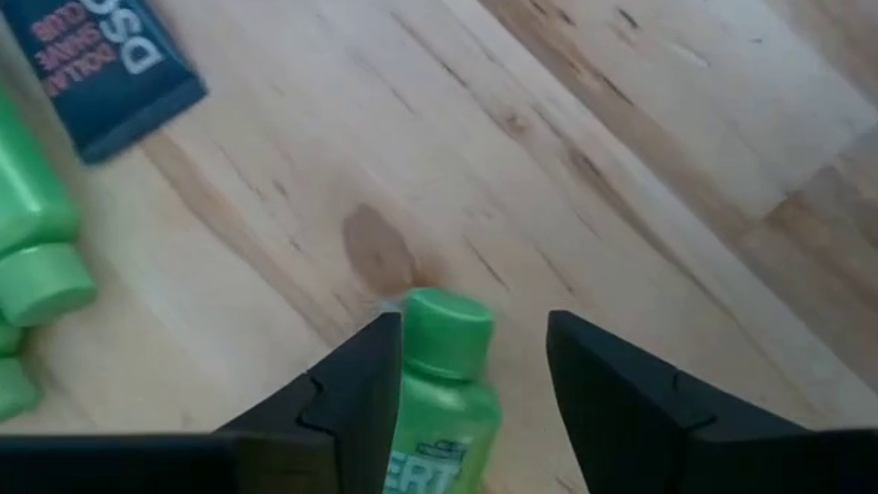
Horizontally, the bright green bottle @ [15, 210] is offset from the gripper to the left.
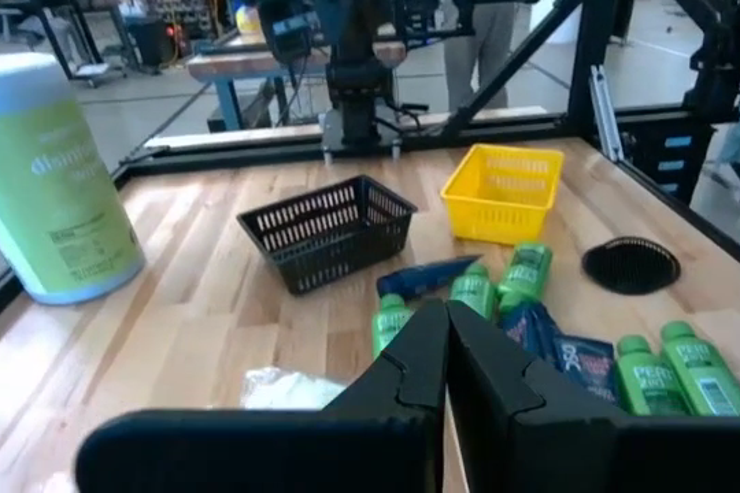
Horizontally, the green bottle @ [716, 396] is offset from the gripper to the right.
